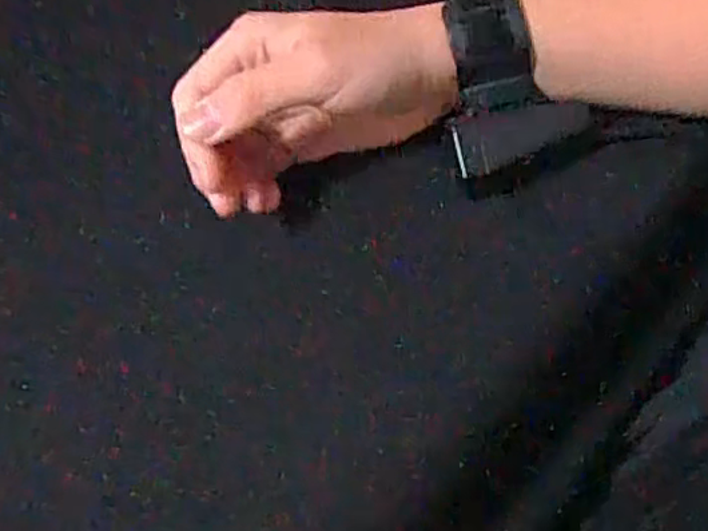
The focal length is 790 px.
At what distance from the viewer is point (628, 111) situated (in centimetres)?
38.1

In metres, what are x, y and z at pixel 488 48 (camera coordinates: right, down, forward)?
(0.062, -0.102, 0.358)

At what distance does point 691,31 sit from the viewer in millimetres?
367

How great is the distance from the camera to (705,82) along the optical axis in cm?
37.2

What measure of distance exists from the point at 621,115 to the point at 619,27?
4.3 cm

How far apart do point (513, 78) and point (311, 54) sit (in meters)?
0.098

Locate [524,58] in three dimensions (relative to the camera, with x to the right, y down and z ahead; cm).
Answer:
(8.0, -10.0, 36.3)

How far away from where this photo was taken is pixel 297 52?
0.336 m

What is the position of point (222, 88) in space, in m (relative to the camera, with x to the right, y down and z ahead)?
(-0.051, -0.073, 0.331)

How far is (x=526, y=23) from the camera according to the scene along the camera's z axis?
1.172ft

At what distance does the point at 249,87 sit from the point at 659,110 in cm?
20.1

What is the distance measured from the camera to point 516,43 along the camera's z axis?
360 millimetres

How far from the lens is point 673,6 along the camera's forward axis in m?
0.365

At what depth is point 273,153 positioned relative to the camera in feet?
1.268

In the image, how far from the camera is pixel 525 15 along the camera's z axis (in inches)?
13.98
